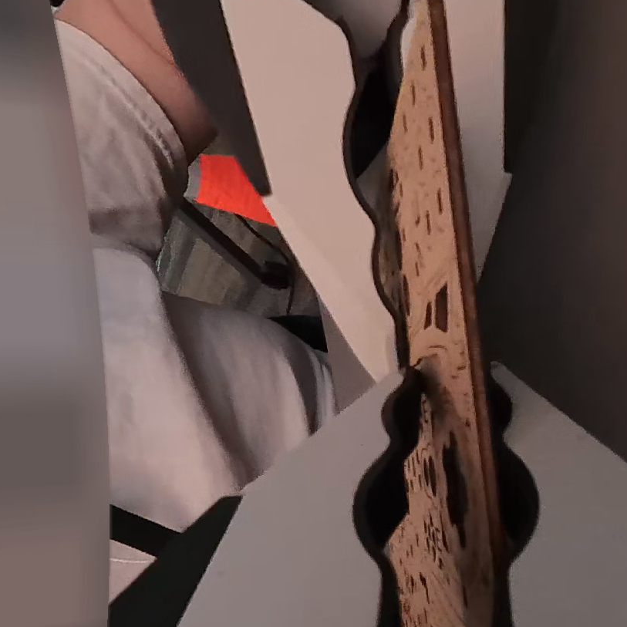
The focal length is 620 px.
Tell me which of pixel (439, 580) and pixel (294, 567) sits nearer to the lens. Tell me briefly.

Looks like pixel (294, 567).

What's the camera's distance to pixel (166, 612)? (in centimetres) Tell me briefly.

7.6cm, roughly.

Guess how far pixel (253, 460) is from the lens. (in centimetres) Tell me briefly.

Around 35.5cm.

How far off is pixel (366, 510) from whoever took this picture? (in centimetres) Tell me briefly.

9.1cm from the camera.

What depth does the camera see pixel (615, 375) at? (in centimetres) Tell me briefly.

Roughly 16.0cm.

